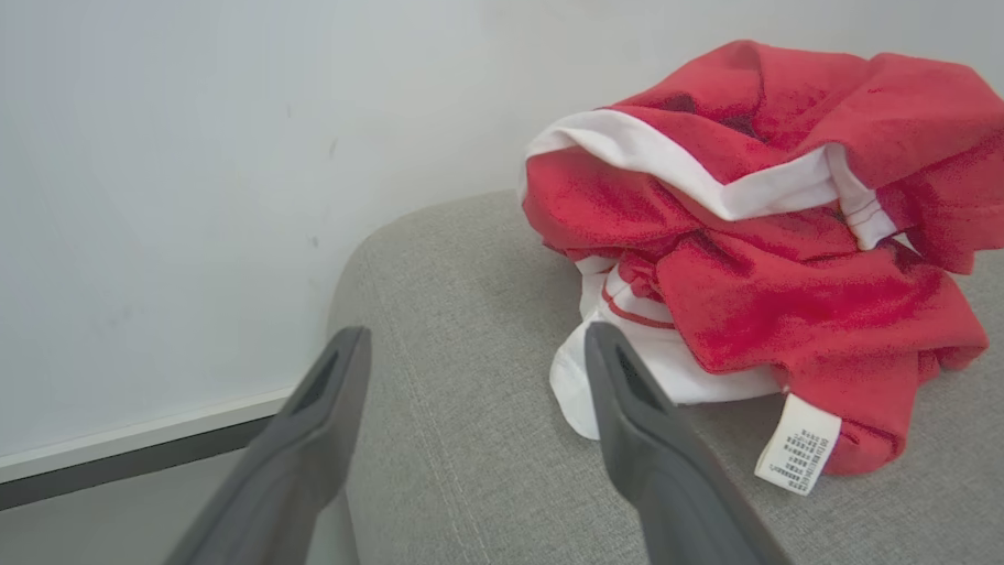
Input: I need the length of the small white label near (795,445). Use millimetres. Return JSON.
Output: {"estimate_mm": 27}
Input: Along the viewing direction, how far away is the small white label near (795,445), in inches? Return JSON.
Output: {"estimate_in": 6.7}
